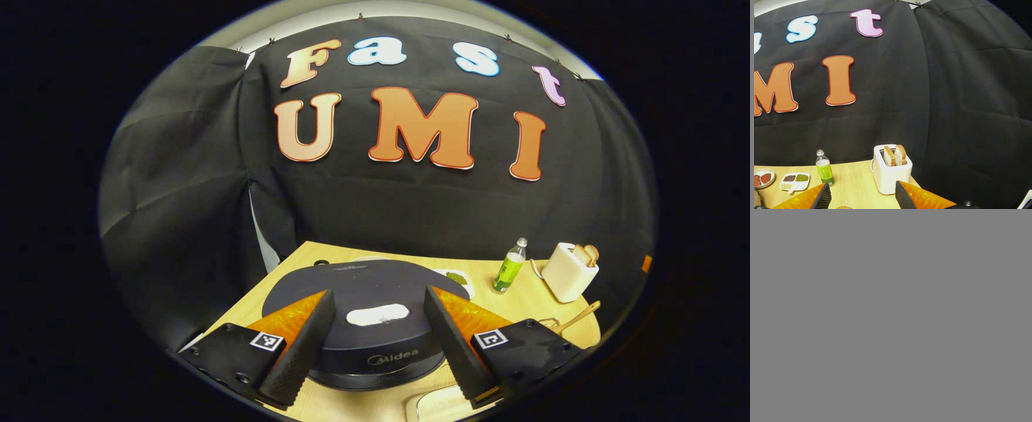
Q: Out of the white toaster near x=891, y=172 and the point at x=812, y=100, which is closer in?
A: the white toaster near x=891, y=172
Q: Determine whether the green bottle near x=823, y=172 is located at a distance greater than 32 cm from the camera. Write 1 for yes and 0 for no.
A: 1
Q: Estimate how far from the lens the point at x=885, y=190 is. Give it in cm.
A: 41.0 cm
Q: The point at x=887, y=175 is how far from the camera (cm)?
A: 39.7 cm
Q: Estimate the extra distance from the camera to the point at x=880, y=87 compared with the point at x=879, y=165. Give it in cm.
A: 33.2 cm
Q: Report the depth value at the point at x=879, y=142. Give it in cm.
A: 79.0 cm
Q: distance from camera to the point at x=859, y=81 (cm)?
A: 71.2 cm
